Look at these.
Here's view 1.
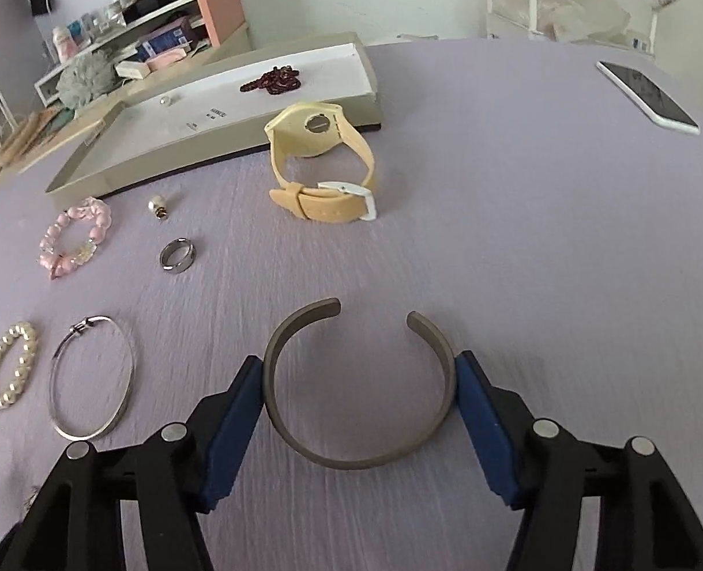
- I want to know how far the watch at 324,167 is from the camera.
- 0.206 m
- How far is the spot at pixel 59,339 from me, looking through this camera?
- 0.159 m
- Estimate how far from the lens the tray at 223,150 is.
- 0.221 m
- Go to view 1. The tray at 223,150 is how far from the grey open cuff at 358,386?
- 0.184 m
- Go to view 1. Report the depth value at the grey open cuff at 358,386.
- 0.127 m
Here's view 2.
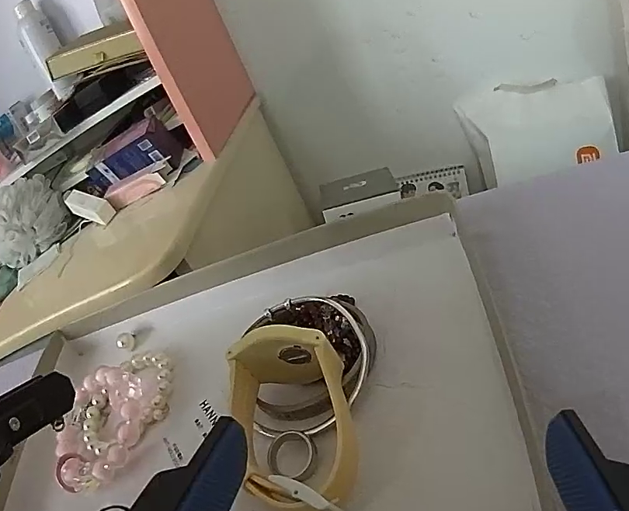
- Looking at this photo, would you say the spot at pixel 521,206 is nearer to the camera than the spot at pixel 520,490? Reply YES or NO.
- NO
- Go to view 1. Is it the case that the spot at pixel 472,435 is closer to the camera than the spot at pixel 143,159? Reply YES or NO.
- YES
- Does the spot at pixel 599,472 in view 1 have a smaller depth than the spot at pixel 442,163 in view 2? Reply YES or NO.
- YES
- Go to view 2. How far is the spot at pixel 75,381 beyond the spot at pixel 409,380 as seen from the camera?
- 0.105 m
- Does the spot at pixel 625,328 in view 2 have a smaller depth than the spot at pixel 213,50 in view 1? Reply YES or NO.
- YES
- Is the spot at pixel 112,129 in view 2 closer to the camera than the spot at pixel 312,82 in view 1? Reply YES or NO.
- NO
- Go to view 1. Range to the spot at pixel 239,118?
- 0.268 m
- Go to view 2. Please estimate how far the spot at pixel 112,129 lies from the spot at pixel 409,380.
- 0.614 m
